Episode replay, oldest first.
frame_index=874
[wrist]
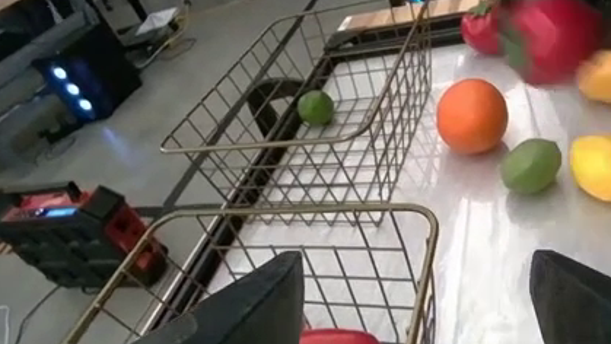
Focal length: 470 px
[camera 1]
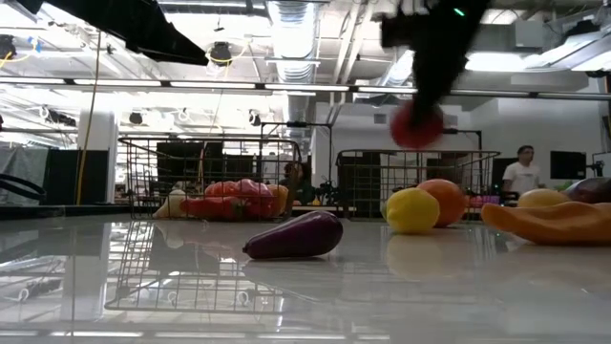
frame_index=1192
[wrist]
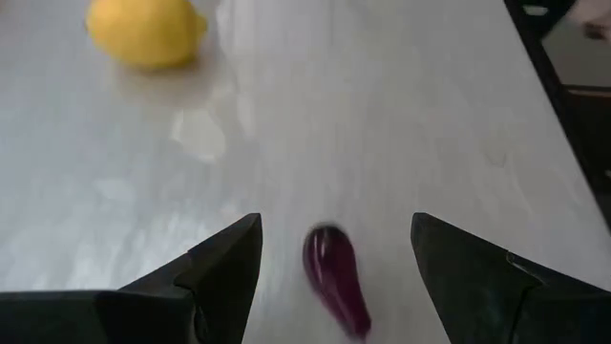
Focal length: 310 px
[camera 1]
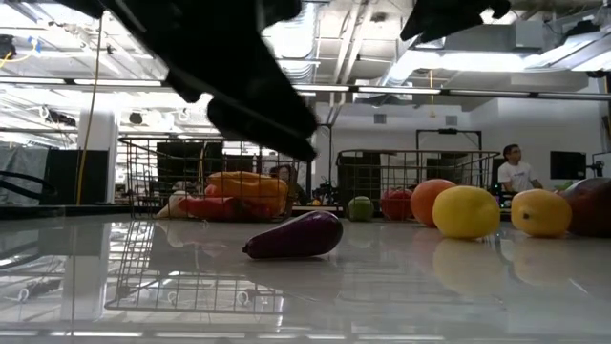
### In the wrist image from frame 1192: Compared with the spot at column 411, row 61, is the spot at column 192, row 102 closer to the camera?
yes

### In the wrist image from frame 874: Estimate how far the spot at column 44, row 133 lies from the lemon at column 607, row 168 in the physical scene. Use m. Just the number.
3.62

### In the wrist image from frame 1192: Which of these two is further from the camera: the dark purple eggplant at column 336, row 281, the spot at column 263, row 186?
spot at column 263, row 186

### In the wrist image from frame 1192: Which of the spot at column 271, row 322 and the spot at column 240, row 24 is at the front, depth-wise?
spot at column 271, row 322

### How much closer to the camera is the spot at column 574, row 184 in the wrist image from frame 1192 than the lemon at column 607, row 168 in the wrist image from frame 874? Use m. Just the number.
0.14

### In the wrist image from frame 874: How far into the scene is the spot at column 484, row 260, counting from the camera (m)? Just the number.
0.38

